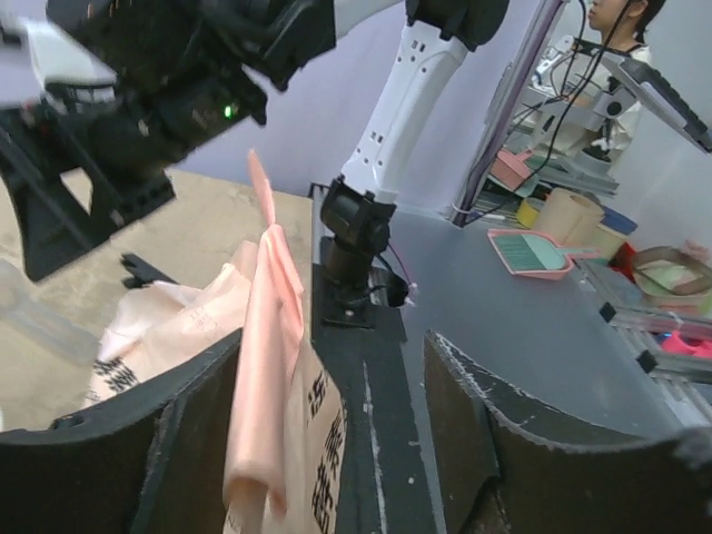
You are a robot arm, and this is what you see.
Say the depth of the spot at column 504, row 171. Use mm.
Roughly 1061 millimetres from the viewpoint.
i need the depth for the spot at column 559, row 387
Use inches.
Its depth is about 22.3 inches.
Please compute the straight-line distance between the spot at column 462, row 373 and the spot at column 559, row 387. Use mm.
I'd say 533 millimetres.
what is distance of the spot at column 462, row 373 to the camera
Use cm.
The camera is 10.6 centimetres from the spot at column 462, row 373.
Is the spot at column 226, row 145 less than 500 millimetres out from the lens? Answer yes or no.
No.
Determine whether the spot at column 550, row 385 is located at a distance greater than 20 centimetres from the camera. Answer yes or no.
Yes.
